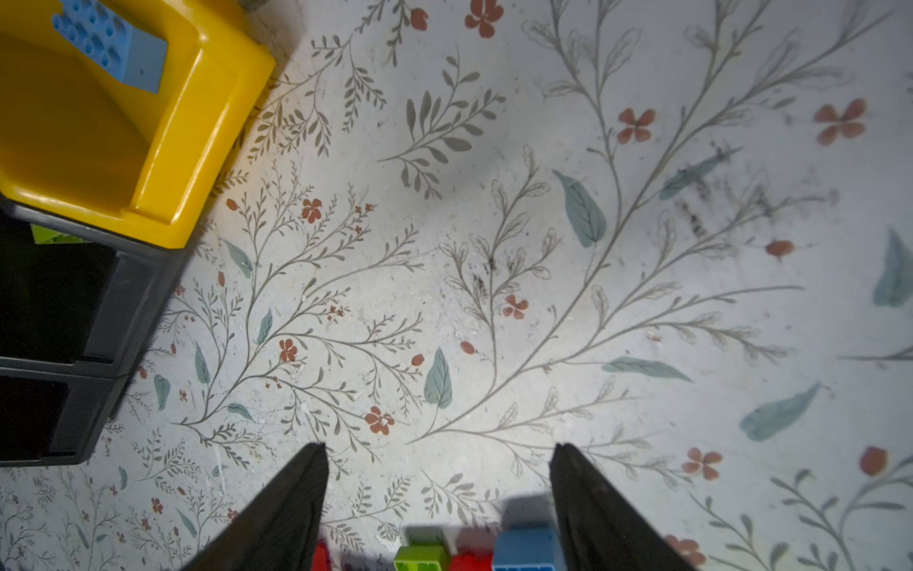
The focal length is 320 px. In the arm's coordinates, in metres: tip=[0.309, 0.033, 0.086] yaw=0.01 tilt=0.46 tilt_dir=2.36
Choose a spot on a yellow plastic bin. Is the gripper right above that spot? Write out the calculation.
Yellow plastic bin: pixel (112, 153)
Going straight down, the gripper lands at: (494, 362)
Offset right in the picture ≈ -0.229 m
Offset up in the picture ≈ 0.106 m
Picture right, in the arm's axes = (cos(yaw), sin(yaw)) = (cos(0.01), sin(0.01)) = (1.000, 0.010)
Picture up, in the arm's axes = (-sin(yaw), cos(yaw)) = (-0.010, 1.000)
Move = offset right * picture right + offset up * picture up = -0.229 * (1.000, 0.010) + 0.106 * (-0.010, 1.000) = (-0.230, 0.104) m
Goal = tip + move = (0.309, 0.033) + (-0.230, 0.104) = (0.079, 0.137) m
Distance to move = sqrt((-0.230)^2 + 0.104^2) = 0.252 m
Lined up (within 0.02 m)? 0.252 >= 0.02, so no
